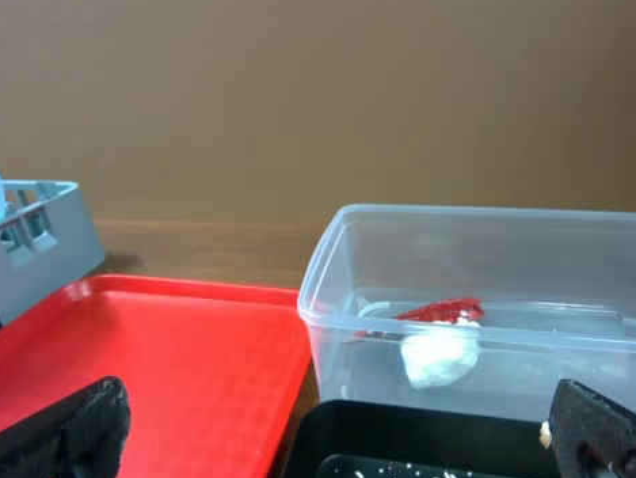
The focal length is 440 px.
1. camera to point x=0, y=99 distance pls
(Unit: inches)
26.1 in
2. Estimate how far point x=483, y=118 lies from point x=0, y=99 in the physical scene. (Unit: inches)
27.0 in
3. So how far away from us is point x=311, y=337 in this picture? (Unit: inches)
10.8 in
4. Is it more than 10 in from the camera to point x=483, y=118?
yes
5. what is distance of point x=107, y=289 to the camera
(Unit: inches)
19.7 in
